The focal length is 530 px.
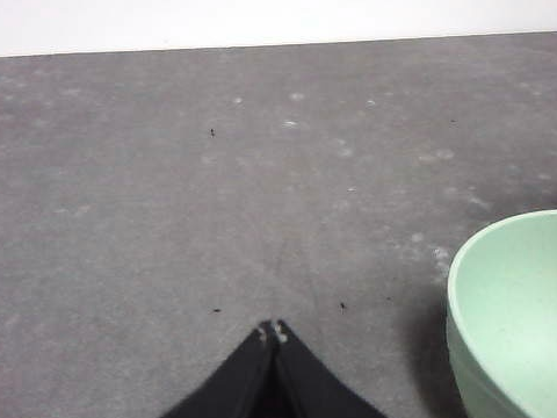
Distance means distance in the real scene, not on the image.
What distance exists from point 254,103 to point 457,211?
270 mm

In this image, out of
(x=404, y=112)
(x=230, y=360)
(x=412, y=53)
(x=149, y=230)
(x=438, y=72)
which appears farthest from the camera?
(x=412, y=53)

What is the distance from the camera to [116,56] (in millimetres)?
731

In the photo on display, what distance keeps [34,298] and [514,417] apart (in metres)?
0.271

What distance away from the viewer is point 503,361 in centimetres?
24.4

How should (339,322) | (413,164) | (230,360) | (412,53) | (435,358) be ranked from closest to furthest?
1. (230,360)
2. (435,358)
3. (339,322)
4. (413,164)
5. (412,53)

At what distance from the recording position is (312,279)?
1.086 ft

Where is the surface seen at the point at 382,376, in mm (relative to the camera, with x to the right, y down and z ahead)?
(53, 86, 266)

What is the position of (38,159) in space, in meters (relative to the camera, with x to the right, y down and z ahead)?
(-0.215, -0.044, 0.475)

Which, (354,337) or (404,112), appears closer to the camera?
(354,337)

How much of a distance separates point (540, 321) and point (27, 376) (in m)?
0.261

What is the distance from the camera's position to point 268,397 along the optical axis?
11.2cm

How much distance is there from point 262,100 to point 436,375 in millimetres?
393

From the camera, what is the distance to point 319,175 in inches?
17.45

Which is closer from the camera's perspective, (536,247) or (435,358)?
(536,247)

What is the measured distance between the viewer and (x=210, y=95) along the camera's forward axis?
60.1 centimetres

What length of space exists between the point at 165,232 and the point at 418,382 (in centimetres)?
20.2

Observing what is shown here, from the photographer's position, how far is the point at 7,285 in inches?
12.98

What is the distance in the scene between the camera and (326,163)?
46.1 cm

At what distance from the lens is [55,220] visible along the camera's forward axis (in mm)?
392

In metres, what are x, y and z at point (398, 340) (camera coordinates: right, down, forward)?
(0.066, 0.072, 0.287)

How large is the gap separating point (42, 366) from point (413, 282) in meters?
0.218
